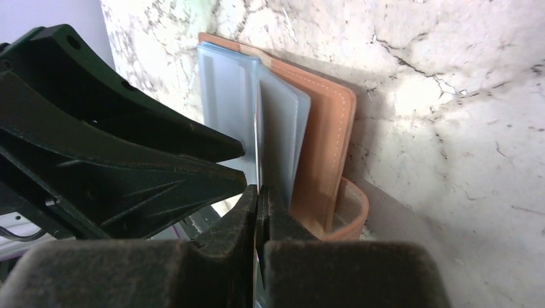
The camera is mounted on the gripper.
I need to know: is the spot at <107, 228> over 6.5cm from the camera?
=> yep
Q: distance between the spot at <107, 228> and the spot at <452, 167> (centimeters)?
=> 15.8cm
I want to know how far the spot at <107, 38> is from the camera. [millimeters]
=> 587mm
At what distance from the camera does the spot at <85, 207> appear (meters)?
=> 0.131m
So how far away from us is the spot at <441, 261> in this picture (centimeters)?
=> 10.7cm
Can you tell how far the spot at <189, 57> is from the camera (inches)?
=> 9.9in
